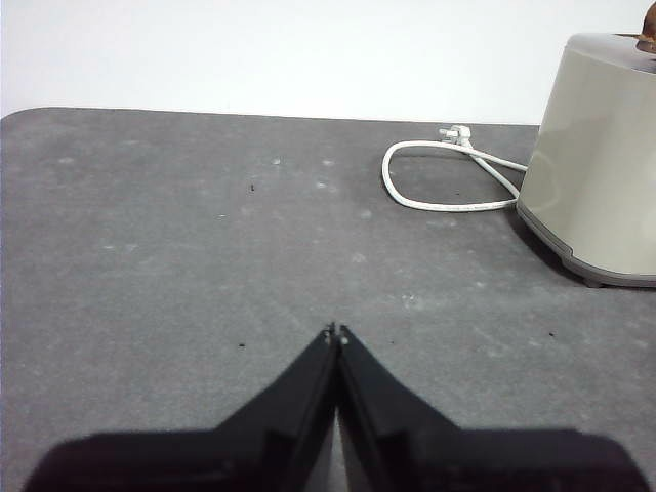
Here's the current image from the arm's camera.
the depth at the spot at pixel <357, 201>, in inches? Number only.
20.0
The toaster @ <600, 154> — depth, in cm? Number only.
35.2
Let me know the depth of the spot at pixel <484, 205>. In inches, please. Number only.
19.9
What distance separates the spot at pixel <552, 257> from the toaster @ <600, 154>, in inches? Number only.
4.4
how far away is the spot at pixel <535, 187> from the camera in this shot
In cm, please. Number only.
43.5
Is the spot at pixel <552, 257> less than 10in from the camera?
No
